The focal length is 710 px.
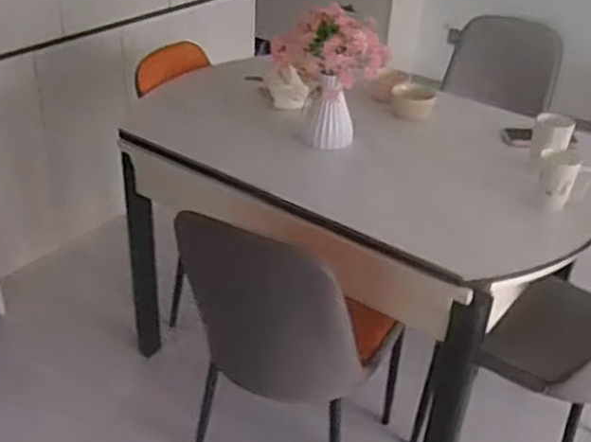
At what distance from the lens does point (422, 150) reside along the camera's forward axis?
5.962 ft

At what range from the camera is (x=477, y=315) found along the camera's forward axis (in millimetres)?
1333

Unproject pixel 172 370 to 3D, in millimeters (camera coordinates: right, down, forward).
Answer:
(-398, 486, 2302)

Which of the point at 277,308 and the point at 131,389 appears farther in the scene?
the point at 131,389

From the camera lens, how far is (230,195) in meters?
1.834

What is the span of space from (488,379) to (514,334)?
80.0cm

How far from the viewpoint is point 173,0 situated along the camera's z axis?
2.649m

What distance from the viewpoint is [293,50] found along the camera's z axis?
1.597 meters

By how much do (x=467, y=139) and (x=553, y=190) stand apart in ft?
1.217

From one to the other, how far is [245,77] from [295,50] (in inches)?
16.38

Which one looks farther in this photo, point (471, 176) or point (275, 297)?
point (471, 176)

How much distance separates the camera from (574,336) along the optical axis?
152.0 centimetres

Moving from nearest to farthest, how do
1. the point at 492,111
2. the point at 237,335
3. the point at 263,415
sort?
1. the point at 237,335
2. the point at 492,111
3. the point at 263,415

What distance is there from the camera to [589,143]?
1726 mm

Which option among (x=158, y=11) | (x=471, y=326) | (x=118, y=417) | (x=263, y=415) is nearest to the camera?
(x=471, y=326)

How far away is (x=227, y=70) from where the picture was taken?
197.7 cm

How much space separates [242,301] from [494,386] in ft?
3.892

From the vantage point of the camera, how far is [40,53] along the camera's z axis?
7.209 feet

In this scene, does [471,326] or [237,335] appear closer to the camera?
[471,326]

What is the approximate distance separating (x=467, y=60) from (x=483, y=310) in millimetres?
1409

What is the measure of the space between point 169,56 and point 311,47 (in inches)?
23.86

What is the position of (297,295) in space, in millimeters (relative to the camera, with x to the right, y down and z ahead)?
(5, 149, 1426)

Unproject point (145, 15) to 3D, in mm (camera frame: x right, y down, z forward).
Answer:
(-541, -740, 2575)
